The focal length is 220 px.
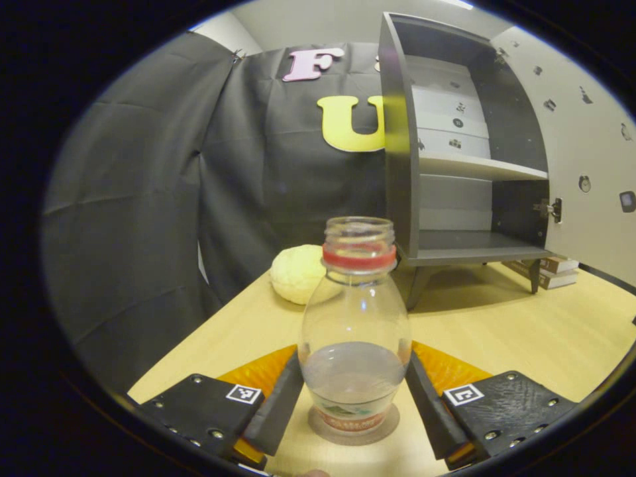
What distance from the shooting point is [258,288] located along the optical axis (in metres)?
0.571

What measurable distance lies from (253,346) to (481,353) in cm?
39.1

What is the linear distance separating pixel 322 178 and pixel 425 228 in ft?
1.330

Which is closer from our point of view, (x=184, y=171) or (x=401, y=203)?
(x=401, y=203)

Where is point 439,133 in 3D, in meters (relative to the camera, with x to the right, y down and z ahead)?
(0.380, -0.402, 0.531)

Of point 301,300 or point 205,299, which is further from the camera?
point 205,299

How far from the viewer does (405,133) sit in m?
0.323

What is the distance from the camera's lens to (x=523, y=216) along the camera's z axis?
1.212 feet

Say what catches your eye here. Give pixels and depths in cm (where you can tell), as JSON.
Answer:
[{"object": "coaster", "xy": [389, 424]}, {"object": "cabinet", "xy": [462, 152]}, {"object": "worktop", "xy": [528, 331]}, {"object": "bottle", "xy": [356, 331], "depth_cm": 9.4}]

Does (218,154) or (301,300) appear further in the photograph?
(218,154)

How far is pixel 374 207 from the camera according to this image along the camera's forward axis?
28.66 inches

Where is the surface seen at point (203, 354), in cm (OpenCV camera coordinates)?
(-21.6, 22.6, 28.2)

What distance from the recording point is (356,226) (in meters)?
0.099

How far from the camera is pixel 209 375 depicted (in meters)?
0.232

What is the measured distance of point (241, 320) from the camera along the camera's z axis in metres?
0.407

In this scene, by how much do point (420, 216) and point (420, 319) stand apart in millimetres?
345

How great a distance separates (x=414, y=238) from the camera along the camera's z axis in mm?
340

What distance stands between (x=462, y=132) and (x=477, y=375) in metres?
0.777
